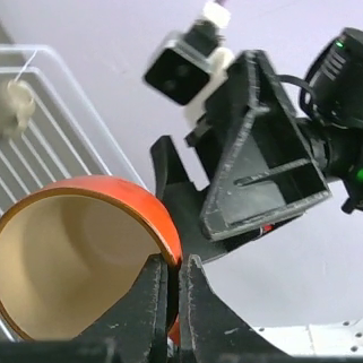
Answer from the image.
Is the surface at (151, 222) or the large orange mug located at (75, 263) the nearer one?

the surface at (151, 222)

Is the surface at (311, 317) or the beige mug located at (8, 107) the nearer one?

the beige mug located at (8, 107)

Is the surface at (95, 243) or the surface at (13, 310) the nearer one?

the surface at (13, 310)

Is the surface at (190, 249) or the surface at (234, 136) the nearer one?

the surface at (234, 136)

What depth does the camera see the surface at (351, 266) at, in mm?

784 mm

